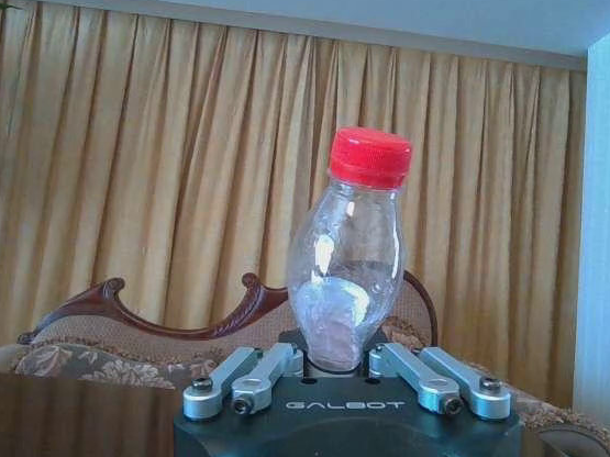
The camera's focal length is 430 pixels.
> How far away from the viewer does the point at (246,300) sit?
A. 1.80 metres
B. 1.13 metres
A
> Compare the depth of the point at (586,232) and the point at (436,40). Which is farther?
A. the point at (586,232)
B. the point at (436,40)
B
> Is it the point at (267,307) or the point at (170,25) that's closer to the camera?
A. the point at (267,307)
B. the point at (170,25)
A
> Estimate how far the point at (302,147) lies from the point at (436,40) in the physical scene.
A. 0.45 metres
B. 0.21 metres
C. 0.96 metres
C
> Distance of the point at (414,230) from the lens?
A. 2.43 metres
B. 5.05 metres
A
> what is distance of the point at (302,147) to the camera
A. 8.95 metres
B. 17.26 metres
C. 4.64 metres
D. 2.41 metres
D
